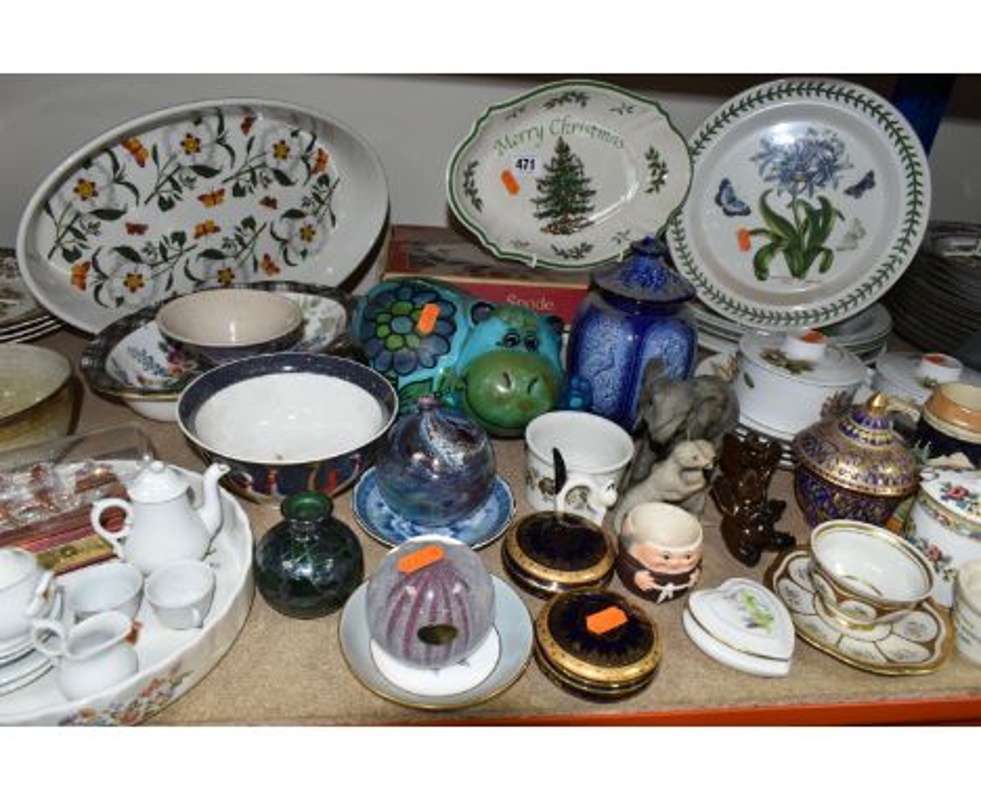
What's the distance from my viewpoint to the white bowl with blue rim seen at <288, 421>? Report lengths in cm. Use a full sentence. The camera is 96.1 cm from the white bowl with blue rim seen at <288, 421>.
From the camera's point of view, is the blue ginger jar seen at <631, 329> more than 200 cm away? True or false? False
Let me know the depth of the blue and white bowl seen at <172, 367>. Report lengths in cm. Tell me briefly. Around 102.1 cm.
Quick one: depth of the green rimmed plate seen at <801, 204>? Report lengths in cm. Tell me briefly. Its depth is about 109.8 cm.
Tell me the distance between the camera and the portmeirion oval dish seen at <202, 208>. Report lengths in cm. Tell me briefly. 107.8 cm.
Tell me the distance from the viewpoint to the spot at pixel <669, 455>. Report lengths in cm. Tell me briefly. I'd estimate 87.6 cm.
